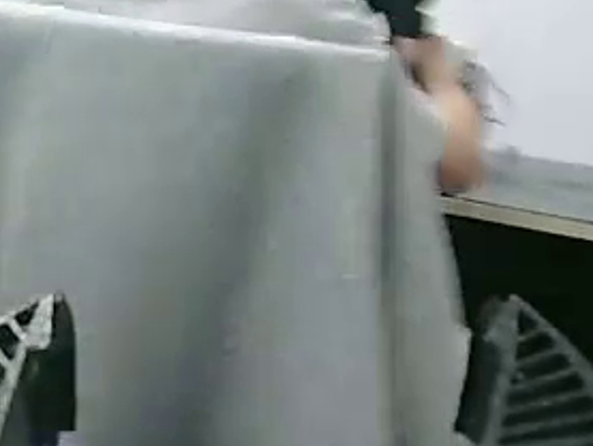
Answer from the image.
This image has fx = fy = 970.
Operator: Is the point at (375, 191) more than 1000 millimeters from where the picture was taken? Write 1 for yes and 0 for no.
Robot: 0
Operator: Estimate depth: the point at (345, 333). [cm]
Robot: 62.5 centimeters
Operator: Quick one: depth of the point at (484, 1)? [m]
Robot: 1.759 meters
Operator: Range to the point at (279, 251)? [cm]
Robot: 62.3 centimeters
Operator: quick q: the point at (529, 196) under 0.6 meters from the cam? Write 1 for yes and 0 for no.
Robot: 0
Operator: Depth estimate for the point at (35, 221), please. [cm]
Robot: 60.7 centimeters
